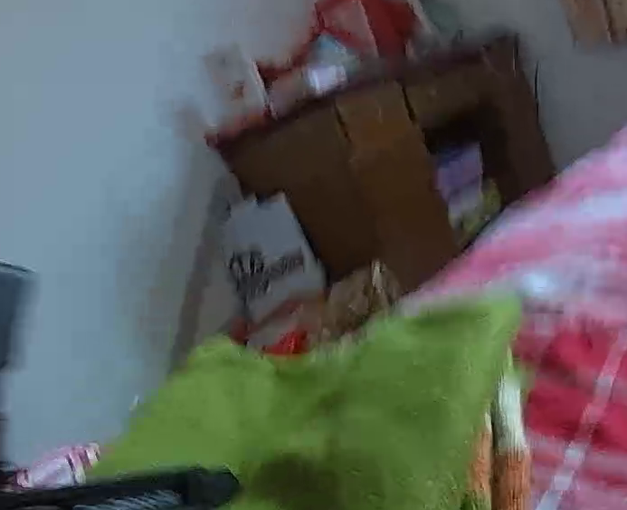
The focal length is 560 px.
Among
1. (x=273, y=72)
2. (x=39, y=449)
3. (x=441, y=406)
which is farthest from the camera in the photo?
(x=273, y=72)

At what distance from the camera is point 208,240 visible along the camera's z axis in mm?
1810

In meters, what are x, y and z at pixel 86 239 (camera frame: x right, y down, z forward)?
(-0.677, -0.080, 1.571)

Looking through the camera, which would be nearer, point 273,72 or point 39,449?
point 39,449

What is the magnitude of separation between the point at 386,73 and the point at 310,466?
155.1 cm

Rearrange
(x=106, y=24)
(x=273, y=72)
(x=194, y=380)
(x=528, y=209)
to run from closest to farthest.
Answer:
(x=194, y=380)
(x=528, y=209)
(x=106, y=24)
(x=273, y=72)

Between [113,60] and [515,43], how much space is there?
57.23 inches

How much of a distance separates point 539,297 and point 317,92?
1253mm

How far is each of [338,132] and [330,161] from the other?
9.4 cm

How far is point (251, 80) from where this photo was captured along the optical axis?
1716 millimetres

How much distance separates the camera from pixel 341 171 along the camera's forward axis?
1.513 metres

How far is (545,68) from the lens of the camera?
2025mm

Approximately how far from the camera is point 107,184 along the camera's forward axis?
1.618m

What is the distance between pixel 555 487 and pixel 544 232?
0.273 meters

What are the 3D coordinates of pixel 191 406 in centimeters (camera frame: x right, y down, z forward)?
(-6.0, 6.9, 25.6)

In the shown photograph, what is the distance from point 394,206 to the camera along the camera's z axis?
156.4cm

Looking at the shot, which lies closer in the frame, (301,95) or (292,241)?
(301,95)

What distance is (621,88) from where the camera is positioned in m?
1.831

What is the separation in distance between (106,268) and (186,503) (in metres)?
1.559

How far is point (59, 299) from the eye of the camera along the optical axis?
4.923 ft

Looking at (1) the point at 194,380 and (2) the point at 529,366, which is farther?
(1) the point at 194,380

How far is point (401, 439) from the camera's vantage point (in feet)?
0.451

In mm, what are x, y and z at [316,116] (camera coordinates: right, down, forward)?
(-5, -377, 1488)
